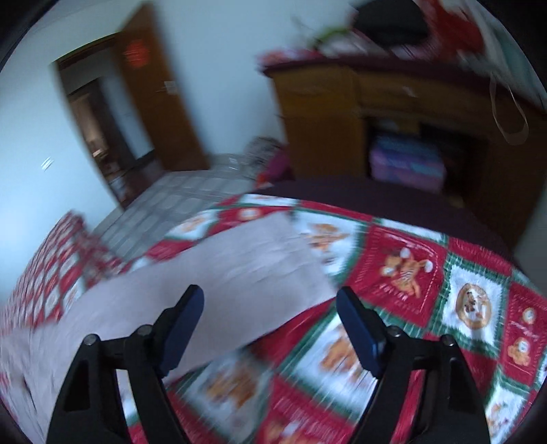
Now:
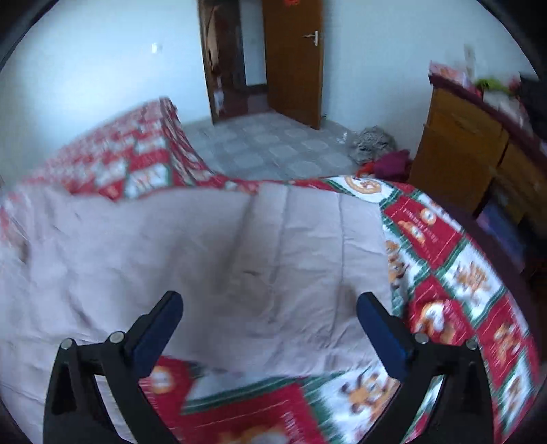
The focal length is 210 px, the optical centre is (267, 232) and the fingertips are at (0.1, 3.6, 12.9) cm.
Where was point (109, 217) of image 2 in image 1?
[59, 331]
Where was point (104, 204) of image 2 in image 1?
[52, 325]
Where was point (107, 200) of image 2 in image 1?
[53, 322]
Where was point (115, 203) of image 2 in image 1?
[57, 321]
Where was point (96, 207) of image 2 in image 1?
[48, 329]
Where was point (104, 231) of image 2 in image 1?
[59, 341]
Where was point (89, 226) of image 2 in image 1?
[49, 343]
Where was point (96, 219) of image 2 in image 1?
[52, 337]
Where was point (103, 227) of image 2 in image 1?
[58, 339]
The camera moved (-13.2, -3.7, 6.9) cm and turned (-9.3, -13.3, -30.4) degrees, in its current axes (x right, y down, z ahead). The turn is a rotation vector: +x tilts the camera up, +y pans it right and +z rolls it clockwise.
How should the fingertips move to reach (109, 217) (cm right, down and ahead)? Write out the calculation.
Match in image 1: (59, 331)
Lens distortion: too large to triangulate
Depth by eye ≈ 18.2 cm
Right of the camera ≈ -17.4 cm
Down from the camera ≈ -1.7 cm
From the fingertips = (right, down, depth) - fingertips = (-17.4, -1.7, 18.2) - (0.1, 3.6, 12.9) = (-17.5, -5.3, 5.3) cm
Is that point where the fingertips would close? no
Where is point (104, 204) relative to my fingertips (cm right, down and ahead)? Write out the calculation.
Match in image 1: (52, 325)
Lens distortion: too large to triangulate
Depth by eye ≈ 21.3 cm
Right of the camera ≈ -21.6 cm
Down from the camera ≈ -3.8 cm
From the fingertips = (right, down, depth) - fingertips = (-21.6, -3.8, 21.3) - (0.1, 3.6, 12.9) = (-21.7, -7.4, 8.4) cm
Is that point where the fingertips would close? no
